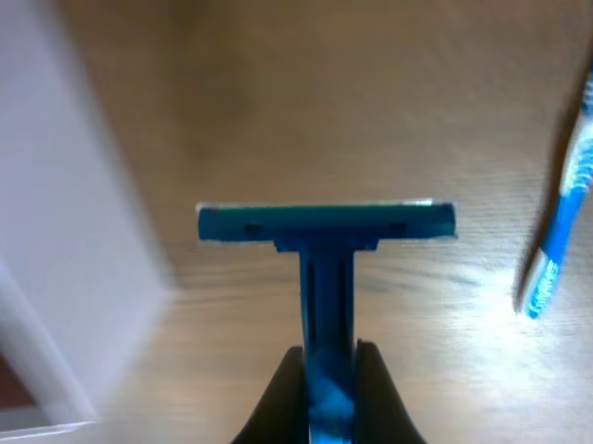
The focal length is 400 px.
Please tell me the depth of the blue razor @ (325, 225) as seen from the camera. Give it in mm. 66
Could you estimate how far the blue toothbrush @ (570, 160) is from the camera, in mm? 178
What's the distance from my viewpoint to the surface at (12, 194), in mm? 234
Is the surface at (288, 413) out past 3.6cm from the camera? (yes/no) yes
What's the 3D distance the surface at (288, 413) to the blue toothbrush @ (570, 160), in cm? 18.2
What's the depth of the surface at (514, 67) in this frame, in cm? 17.2
